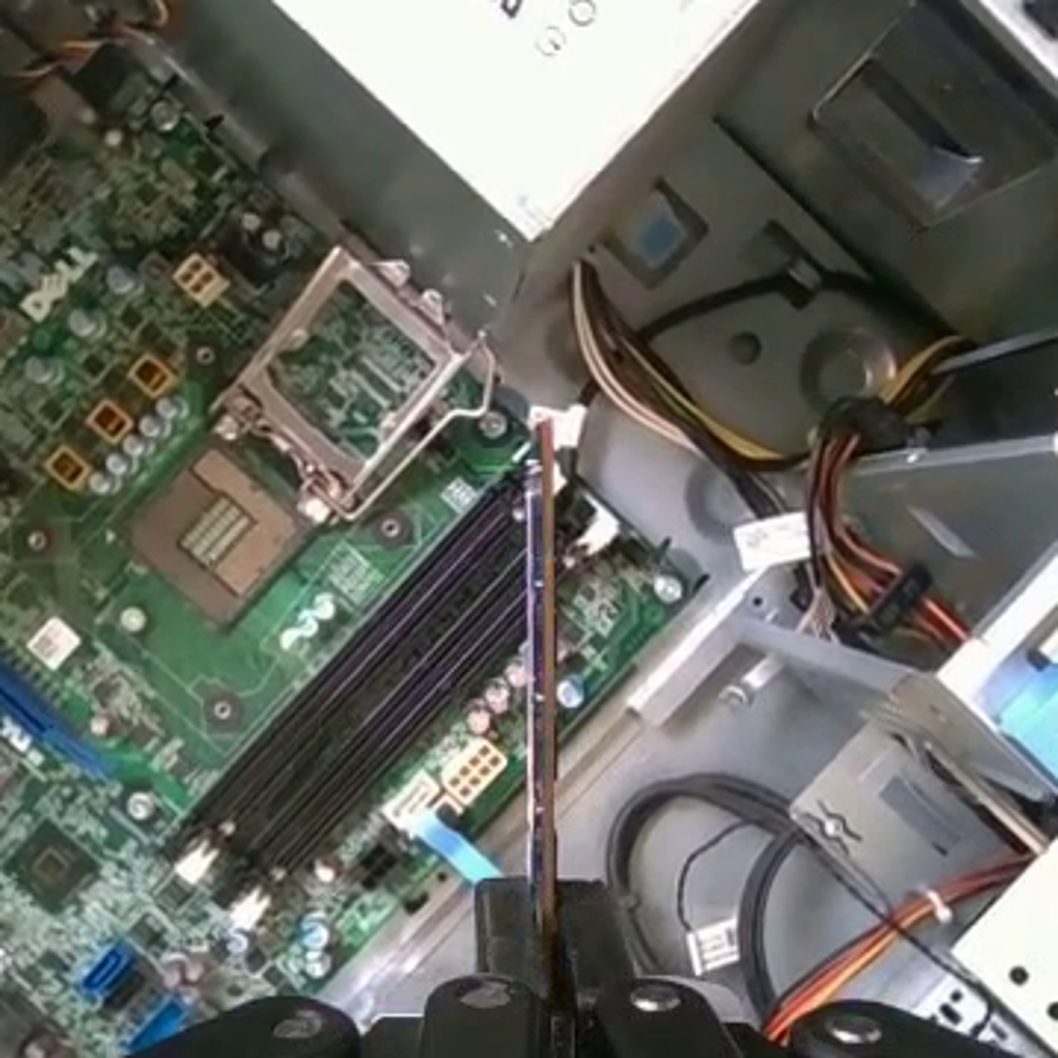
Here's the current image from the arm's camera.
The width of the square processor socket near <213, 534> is four centimetres.
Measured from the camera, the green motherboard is thirty-five centimetres away.
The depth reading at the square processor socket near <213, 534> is thirty-five centimetres.
